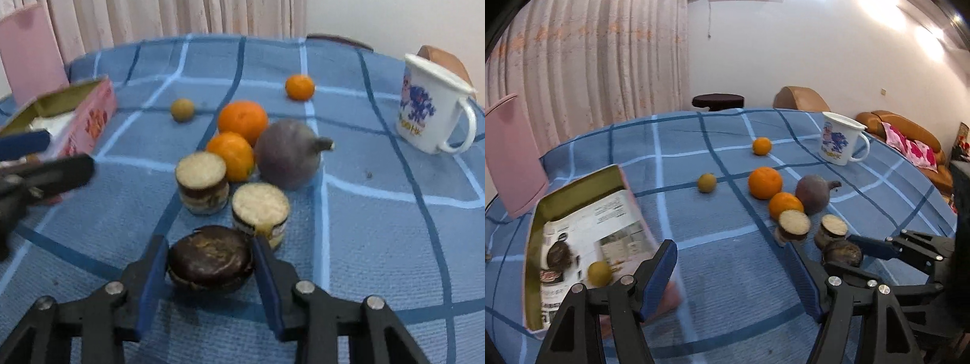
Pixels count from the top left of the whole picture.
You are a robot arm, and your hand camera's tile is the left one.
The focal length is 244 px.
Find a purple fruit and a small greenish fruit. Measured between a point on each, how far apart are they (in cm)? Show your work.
Purple fruit: at (289, 159), depth ~ 15.1 cm
Small greenish fruit: at (182, 109), depth ~ 26.0 cm
Difference in the image plane ~ 10.3 cm
Depth difference = 26.0 - 15.1 = 10.9 cm
Total distance = sqrt(difference in the image plane**2 + depth difference**2) = sqrt(10.3**2 + 10.9**2) = 15.0 cm
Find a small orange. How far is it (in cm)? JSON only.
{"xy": [300, 87], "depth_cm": 28.0}
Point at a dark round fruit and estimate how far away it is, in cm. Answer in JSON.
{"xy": [210, 260], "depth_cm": 10.6}
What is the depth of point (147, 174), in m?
0.205
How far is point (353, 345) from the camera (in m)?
0.056
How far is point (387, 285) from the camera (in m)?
0.107
